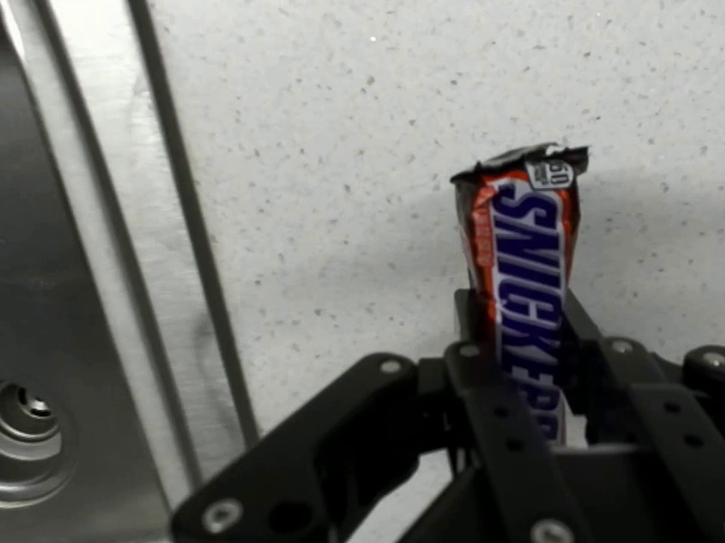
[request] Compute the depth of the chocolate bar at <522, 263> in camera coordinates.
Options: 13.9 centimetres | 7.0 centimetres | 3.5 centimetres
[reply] 13.9 centimetres
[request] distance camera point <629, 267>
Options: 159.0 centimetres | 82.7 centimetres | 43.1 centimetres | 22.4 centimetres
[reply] 22.4 centimetres
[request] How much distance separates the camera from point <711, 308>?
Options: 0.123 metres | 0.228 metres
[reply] 0.228 metres
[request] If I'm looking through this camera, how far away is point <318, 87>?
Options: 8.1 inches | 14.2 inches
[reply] 8.1 inches
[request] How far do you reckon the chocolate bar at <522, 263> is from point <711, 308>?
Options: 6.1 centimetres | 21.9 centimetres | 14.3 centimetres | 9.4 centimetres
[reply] 14.3 centimetres
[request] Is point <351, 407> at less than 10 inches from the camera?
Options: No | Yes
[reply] Yes
